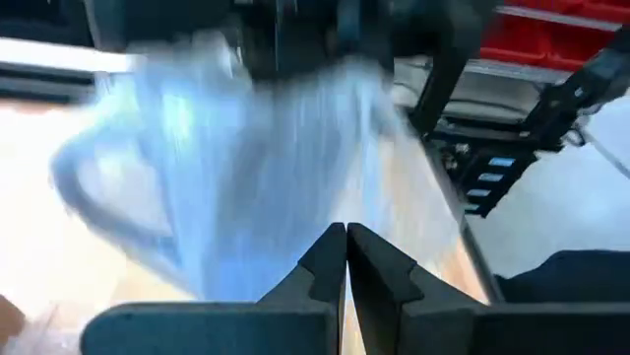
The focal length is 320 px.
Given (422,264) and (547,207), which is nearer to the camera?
(422,264)

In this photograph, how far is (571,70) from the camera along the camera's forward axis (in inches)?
20.25

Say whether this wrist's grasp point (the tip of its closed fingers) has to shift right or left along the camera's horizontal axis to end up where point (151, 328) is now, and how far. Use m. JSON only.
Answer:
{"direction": "left", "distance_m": 0.029}

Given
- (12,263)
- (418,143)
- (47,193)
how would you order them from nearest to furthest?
(12,263) → (47,193) → (418,143)

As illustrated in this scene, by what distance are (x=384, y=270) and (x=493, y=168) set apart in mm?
613

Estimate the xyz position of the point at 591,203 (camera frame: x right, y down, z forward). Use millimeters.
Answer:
(1408, 118, 1624)

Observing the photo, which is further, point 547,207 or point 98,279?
point 547,207

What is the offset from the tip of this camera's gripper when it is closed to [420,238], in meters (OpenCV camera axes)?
(0.119, 0.053, 0.289)

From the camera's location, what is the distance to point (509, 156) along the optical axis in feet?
1.894

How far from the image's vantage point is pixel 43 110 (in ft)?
1.480

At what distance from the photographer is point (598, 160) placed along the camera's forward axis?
76.18 inches

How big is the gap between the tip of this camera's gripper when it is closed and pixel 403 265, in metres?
0.038

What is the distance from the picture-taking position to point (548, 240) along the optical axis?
1391mm

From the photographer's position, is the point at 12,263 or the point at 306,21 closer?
the point at 306,21

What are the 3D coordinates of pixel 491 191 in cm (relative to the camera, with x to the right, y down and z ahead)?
(34.9, 2.2, 63.7)

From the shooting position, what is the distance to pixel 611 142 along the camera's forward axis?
200.2cm

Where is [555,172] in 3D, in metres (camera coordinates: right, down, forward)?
(1.342, -0.048, 1.780)

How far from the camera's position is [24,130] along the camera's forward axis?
41.9 centimetres

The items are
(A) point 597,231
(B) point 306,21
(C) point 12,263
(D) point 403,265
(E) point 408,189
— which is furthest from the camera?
(A) point 597,231

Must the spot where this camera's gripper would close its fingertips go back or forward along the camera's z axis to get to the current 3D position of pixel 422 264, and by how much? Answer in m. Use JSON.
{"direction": "forward", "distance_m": 0.262}

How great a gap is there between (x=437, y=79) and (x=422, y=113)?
63mm

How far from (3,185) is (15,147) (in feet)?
0.226

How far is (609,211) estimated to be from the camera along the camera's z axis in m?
1.603

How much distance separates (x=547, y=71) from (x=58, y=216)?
0.712 m

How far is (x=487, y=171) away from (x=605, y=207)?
61.32 inches

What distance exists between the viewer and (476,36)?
18.1cm

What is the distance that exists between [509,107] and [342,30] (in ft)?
1.917
